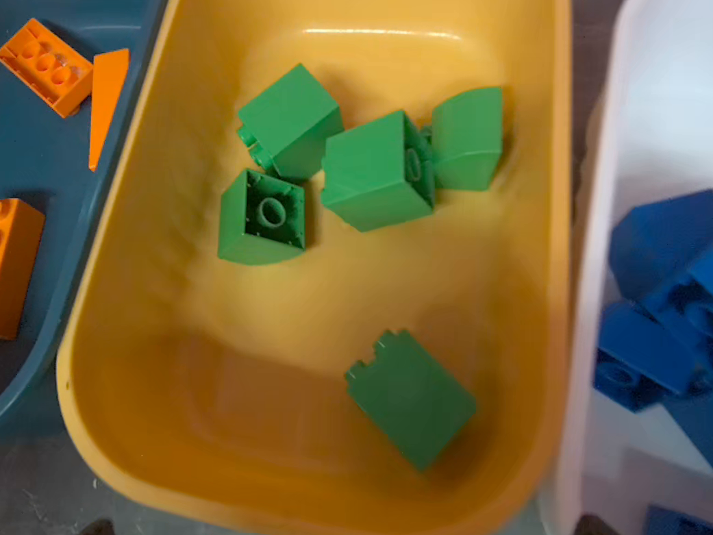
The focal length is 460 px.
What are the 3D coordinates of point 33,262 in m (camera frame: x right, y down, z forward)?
(-0.168, -0.002, 0.234)

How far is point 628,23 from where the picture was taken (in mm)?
176

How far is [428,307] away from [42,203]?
0.697 feet

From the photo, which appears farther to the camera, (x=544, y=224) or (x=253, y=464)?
(x=253, y=464)

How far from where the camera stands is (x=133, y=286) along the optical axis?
182 millimetres

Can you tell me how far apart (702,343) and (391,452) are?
0.12 m

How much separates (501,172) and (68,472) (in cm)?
23.7

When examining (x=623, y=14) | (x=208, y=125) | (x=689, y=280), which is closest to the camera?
(x=689, y=280)

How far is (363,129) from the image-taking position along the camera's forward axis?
0.670 ft

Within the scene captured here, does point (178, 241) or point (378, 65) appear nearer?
point (178, 241)

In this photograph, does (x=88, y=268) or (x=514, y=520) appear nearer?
(x=88, y=268)

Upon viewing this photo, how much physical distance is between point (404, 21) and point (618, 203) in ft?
0.46

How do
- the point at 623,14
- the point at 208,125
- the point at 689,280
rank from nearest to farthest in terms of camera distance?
the point at 689,280, the point at 623,14, the point at 208,125

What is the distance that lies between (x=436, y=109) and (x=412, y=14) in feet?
0.20

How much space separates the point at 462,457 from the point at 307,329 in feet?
0.27

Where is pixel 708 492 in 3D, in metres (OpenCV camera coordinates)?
(0.134, 0.080, 0.179)

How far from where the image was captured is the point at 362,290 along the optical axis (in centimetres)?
21.6

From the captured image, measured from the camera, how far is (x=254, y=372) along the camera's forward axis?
0.21 m

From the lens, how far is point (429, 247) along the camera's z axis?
22.1 centimetres

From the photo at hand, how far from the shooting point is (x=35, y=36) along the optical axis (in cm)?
27.4

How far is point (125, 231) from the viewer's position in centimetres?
17.6

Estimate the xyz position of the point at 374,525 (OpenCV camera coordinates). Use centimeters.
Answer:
(0.5, 7.1, 13.4)

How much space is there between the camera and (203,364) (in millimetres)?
210
